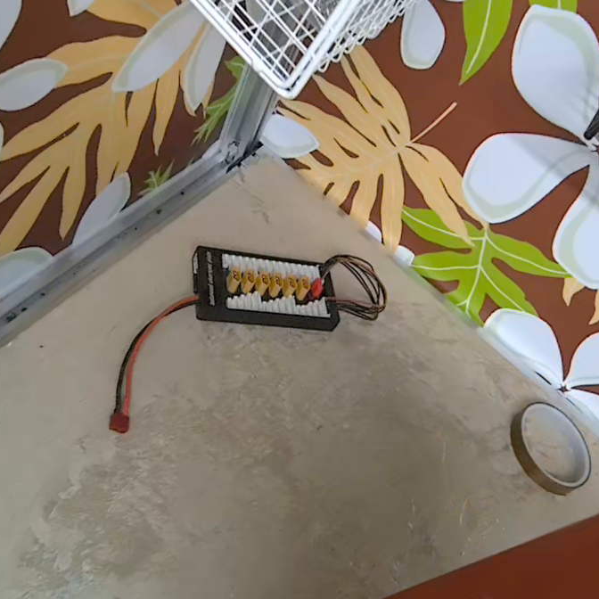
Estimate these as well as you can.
Would the right arm have the shorter reach to the tape roll, if arms stood at the photo's left and right edges?
Answer: Yes.
If a pan meant to centre the tape roll went the right way but far too far, which edge of the view would the tape roll drift toward, left or right?
Answer: Left.
